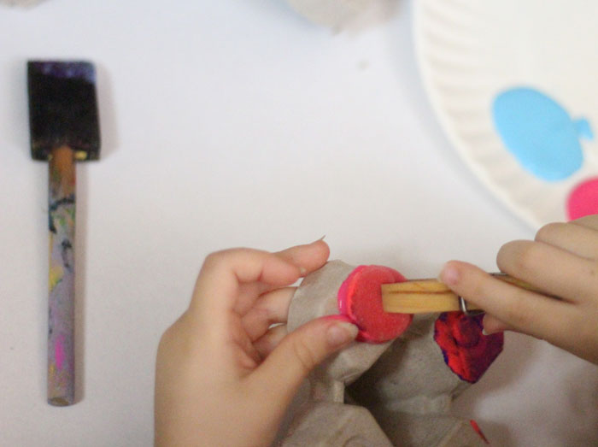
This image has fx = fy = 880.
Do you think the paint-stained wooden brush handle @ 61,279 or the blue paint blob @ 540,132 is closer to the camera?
the paint-stained wooden brush handle
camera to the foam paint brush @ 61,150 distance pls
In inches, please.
~14.4 in
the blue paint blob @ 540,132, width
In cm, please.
~3.2 cm
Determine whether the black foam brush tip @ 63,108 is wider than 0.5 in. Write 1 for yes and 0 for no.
1
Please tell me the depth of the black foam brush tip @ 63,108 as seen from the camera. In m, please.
~0.369 m
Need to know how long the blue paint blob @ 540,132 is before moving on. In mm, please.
~50 mm
